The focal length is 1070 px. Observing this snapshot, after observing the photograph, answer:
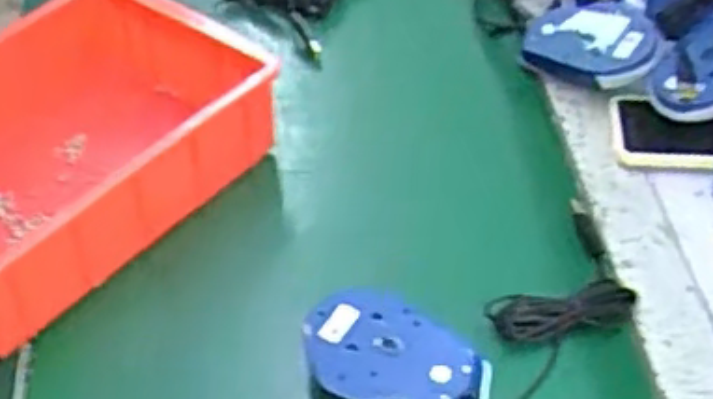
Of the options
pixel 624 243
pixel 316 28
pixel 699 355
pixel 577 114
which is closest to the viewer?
pixel 699 355

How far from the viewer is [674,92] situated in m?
0.804

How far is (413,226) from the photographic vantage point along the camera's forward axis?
75.5 centimetres

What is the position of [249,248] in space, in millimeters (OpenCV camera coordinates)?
(-77, 36, 769)

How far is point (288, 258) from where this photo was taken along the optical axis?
751mm

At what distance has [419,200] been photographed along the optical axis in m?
0.779

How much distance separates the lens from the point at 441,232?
0.745 meters

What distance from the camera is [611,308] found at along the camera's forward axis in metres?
0.707

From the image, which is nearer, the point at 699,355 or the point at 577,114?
the point at 699,355

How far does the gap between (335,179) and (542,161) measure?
0.511 feet

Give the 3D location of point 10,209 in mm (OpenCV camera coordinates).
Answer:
(-256, 7, 785)

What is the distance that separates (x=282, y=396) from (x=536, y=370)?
162mm

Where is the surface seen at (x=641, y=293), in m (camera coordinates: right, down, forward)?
(0.188, 0.063, 0.716)

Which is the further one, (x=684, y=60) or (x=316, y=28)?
(x=316, y=28)

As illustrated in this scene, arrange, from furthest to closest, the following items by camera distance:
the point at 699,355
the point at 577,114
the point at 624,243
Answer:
the point at 577,114, the point at 624,243, the point at 699,355

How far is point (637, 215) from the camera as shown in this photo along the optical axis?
777 mm

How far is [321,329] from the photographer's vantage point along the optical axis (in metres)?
0.659

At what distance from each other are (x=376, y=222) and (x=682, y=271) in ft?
0.696

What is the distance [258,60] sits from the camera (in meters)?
0.790

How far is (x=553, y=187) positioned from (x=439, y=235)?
103 millimetres

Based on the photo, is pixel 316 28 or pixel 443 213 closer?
pixel 443 213

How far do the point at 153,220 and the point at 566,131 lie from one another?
32.6 cm

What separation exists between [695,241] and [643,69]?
152 mm
